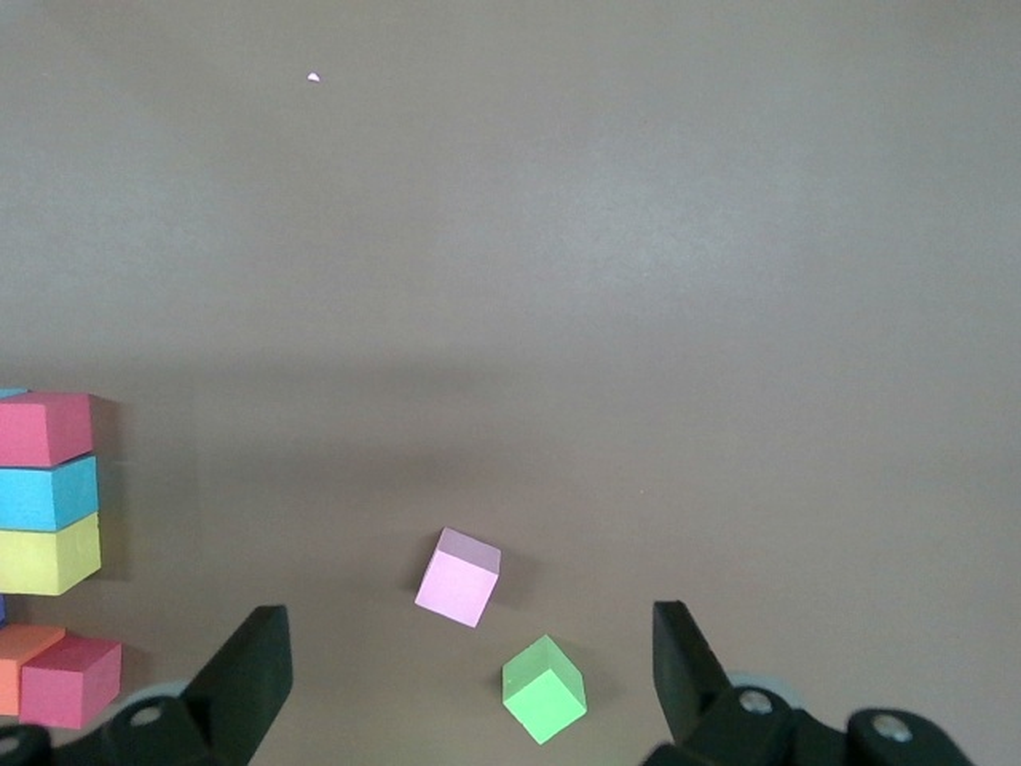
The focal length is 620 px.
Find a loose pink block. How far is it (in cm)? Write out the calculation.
Position in the image: (458, 580)
Edge pixels: (444, 617), (475, 540)
Size in the image = sqrt((475 - 444)^2 + (617 - 540)^2) = 83 px
True size: about 7.8 cm
Depth = focal length * true size / size in the image = 620 * 7.8 / 83 = 58.3 cm
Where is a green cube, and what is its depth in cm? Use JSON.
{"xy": [543, 688], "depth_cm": 59.5}
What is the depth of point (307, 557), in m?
0.64
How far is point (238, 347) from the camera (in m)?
0.61
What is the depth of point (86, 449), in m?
0.62
